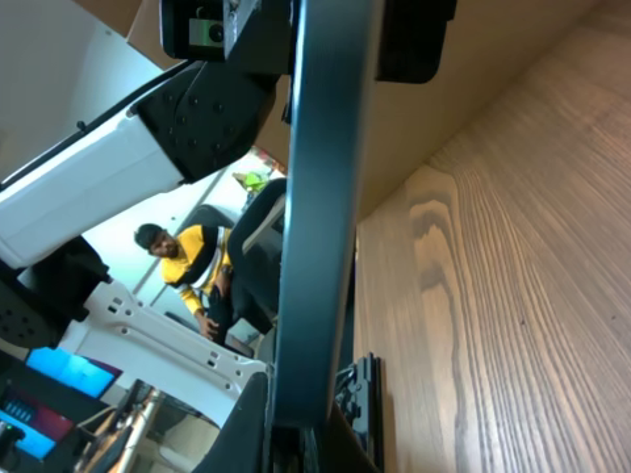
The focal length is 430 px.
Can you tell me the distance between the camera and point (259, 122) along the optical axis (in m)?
0.249

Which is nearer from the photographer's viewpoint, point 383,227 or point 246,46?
point 246,46

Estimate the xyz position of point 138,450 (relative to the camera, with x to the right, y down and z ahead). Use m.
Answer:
(-0.560, 0.677, 1.311)

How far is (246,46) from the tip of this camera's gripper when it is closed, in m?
0.095

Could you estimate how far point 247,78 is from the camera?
0.227m

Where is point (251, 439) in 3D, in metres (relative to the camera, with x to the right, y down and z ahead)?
(-0.010, 0.031, 0.064)

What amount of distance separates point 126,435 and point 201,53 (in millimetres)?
1547

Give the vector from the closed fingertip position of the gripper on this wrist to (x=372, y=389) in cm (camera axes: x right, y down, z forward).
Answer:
(7.8, 15.9, 44.9)

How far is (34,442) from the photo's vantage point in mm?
1745

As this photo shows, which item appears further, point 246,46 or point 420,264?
point 420,264

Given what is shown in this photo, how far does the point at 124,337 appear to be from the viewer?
36.6cm

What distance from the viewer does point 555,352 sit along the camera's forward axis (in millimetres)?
391

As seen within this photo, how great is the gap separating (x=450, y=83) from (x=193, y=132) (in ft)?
2.031

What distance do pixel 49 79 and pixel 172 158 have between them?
3080 millimetres

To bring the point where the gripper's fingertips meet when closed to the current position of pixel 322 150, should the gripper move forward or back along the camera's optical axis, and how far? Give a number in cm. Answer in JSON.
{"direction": "back", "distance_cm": 4.6}

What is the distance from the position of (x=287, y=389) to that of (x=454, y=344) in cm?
47.9

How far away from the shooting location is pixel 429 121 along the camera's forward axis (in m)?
0.789

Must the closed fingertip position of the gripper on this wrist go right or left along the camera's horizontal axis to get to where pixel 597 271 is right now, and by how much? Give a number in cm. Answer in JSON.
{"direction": "right", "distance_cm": 26.4}

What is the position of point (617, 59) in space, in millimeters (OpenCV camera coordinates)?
(379, -223, 556)

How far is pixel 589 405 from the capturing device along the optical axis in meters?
0.342

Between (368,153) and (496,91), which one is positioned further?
(368,153)

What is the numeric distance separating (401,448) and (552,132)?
442 mm

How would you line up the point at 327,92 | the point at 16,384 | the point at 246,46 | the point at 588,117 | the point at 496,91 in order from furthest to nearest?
1. the point at 16,384
2. the point at 496,91
3. the point at 588,117
4. the point at 246,46
5. the point at 327,92

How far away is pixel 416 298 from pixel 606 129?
0.994 feet

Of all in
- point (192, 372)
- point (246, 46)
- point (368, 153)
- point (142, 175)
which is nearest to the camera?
point (246, 46)

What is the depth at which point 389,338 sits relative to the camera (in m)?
0.607

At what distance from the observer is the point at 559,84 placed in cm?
62.8
